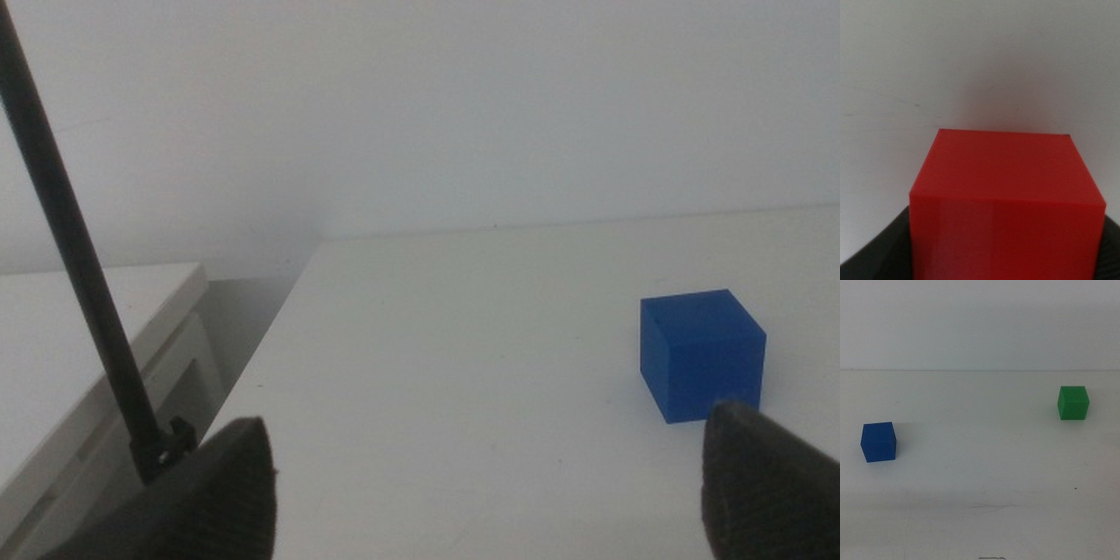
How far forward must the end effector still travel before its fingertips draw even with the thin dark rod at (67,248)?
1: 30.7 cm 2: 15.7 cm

1

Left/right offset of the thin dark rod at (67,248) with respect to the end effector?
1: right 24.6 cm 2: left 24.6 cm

2

